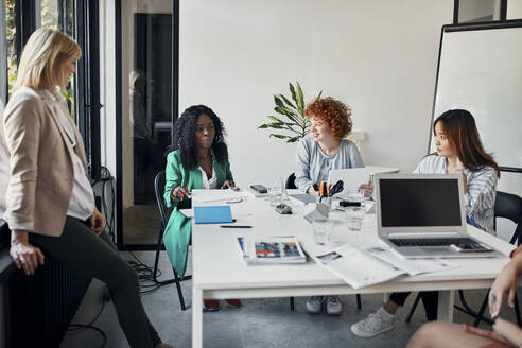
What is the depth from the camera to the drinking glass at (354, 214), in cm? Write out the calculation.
Edge pixels: (354, 201), (358, 230)
Physical span across the line of sight: about 13.7 cm
Apparent span = sqrt((358 - 354)^2 + (230 - 201)^2) = 29 px
Focal length: about 480 px
Distance = focal length * physical span / apparent span = 480 * 13.7 / 29 = 226.8 cm
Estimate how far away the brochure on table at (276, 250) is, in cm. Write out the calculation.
Edge pixels: (241, 251), (303, 250)
Physical span across the line of sight: about 23.7 cm
Apparent span = sqrt((303 - 241)^2 + (251 - 250)^2) = 62 px
Distance = focal length * physical span / apparent span = 480 * 23.7 / 62 = 183.5 cm
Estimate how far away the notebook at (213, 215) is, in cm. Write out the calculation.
Edge pixels: (193, 215), (232, 214)
Physical span across the line of sight: about 19.5 cm
Apparent span = sqrt((232 - 193)^2 + (215 - 214)^2) = 39 px
Distance = focal length * physical span / apparent span = 480 * 19.5 / 39 = 240.0 cm
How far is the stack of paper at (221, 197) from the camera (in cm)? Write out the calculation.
Edge pixels: (190, 197), (251, 196)
Physical span across the line of sight: about 38.4 cm
Apparent span = sqrt((251 - 190)^2 + (197 - 196)^2) = 61 px
Distance = focal length * physical span / apparent span = 480 * 38.4 / 61 = 302.2 cm
